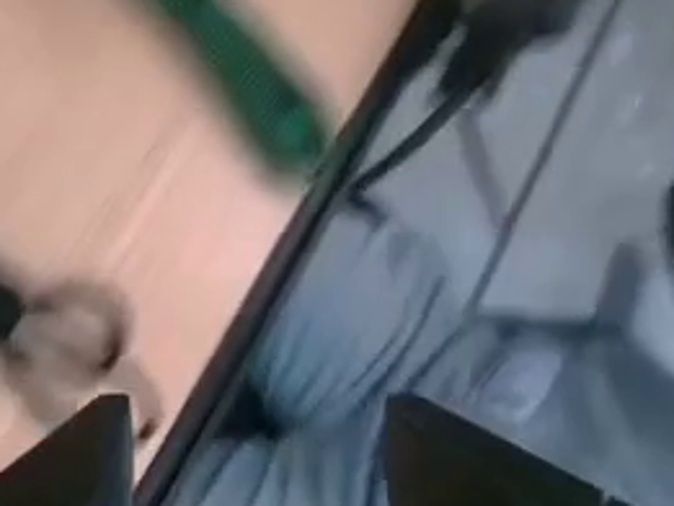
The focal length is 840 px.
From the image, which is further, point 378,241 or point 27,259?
point 378,241

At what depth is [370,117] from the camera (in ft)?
1.09

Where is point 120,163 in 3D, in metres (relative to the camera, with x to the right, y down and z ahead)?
(-0.063, -0.026, 0.238)

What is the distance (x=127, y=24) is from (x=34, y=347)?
0.09m

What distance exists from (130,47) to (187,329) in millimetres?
94

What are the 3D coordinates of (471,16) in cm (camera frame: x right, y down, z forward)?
(4.9, -9.0, 33.9)

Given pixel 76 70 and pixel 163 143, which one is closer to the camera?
pixel 76 70

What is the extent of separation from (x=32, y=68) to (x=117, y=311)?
0.255 feet

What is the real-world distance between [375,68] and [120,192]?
131 millimetres

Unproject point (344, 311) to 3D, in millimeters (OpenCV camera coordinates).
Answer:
(4, 56, 807)

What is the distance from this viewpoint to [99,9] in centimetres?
22.2

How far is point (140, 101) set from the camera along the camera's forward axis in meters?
0.24

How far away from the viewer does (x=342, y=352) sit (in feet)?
2.64

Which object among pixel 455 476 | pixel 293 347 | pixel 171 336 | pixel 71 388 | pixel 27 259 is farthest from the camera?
pixel 293 347

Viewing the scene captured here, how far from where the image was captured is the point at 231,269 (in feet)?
0.94

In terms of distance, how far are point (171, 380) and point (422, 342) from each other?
579mm

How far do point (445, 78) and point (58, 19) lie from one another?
0.17 meters

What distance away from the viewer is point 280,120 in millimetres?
276

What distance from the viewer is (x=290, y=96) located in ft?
0.91

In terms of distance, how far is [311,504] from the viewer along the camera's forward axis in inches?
29.60

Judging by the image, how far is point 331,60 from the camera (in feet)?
1.01

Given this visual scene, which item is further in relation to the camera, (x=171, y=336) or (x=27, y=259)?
(x=171, y=336)

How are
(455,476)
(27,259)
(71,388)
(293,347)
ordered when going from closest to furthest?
(455,476) → (27,259) → (71,388) → (293,347)
